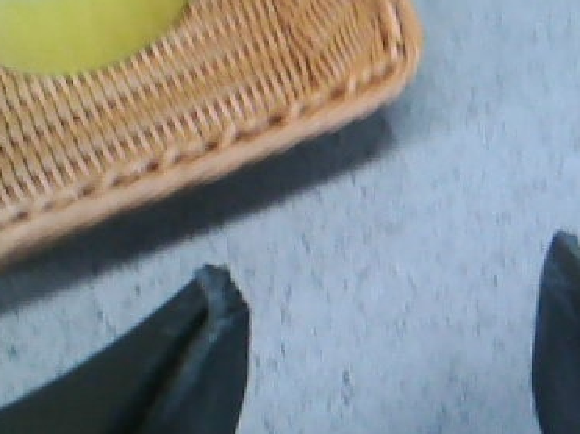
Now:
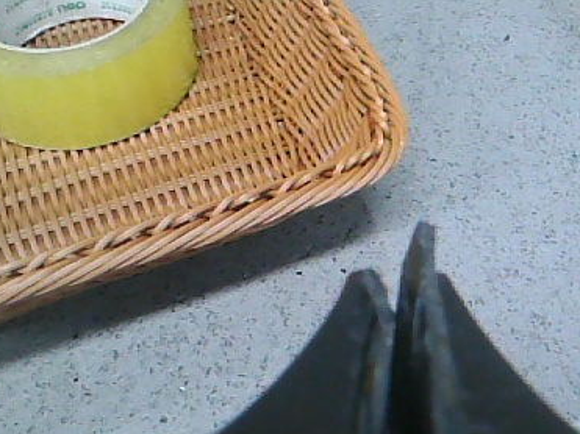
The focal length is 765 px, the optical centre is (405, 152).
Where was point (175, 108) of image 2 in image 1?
[177, 24]
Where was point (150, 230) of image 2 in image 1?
[159, 162]
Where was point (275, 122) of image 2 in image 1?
[283, 35]
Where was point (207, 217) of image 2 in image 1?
[217, 146]
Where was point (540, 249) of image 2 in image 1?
[568, 158]
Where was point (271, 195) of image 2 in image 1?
[283, 120]
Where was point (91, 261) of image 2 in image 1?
[100, 199]
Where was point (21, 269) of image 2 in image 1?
[29, 211]
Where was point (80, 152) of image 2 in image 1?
[82, 78]
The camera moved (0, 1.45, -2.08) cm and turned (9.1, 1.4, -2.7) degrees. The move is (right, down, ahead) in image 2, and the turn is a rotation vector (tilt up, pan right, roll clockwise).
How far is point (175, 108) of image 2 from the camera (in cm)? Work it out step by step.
Same point in image 1: (177, 24)
Lens distortion: small
Without the rotation = (177, 24) rotated by (-9.1, -1.4, 2.7) degrees = (163, 135)
Shift in y = 135 - 108 = 27 px
Pixels from centre = 135 - 152 = -17 px
Depth = (focal length * move down - pixels from centre * move ahead) / shift = (765 * 1.45 - (-17) * (-2.08)) / 27 = (1109.25 - 35.36) / 27 = 1073.89 / 27 = 39.8 cm
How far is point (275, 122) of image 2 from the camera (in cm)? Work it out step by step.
Same point in image 1: (283, 35)
Lens distortion: small
Without the rotation = (283, 35) rotated by (-9.1, -1.4, 2.7) degrees = (268, 151)
Shift in y = 151 - 122 = 29 px
Pixels from centre = 151 - 152 = -1 px
Depth = (focal length * move down - pixels from centre * move ahead) / shift = (765 * 1.45 - (-1) * (-2.08)) / 29 = (1109.25 - 2.08) / 29 = 1107.17 / 29 = 38.2 cm
